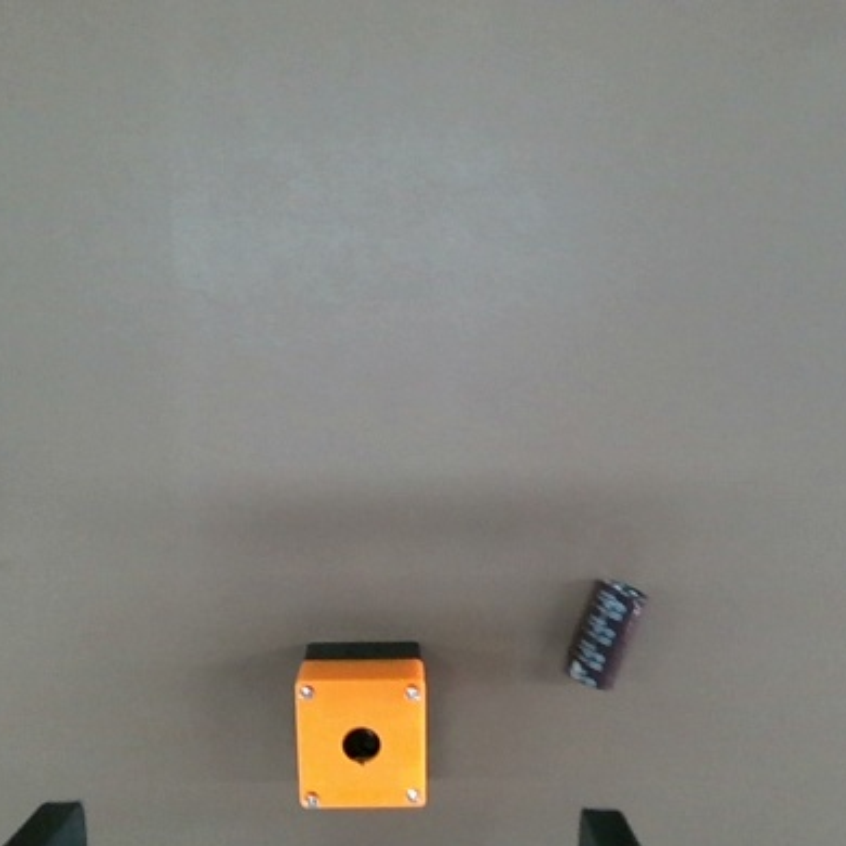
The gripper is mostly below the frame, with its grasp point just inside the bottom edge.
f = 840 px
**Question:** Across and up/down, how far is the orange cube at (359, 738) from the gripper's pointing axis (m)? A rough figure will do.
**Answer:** left 0.01m and down 0.10m

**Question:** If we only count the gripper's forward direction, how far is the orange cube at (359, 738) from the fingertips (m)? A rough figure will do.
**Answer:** 0.32m

